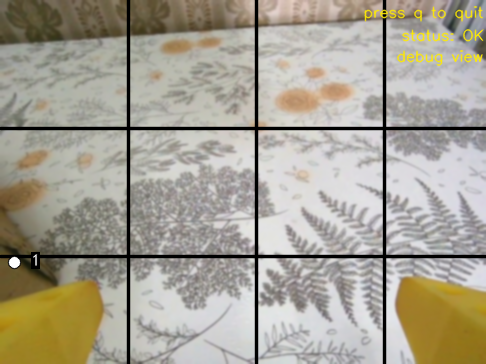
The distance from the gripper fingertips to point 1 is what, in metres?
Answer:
Approximately 0.127 meters
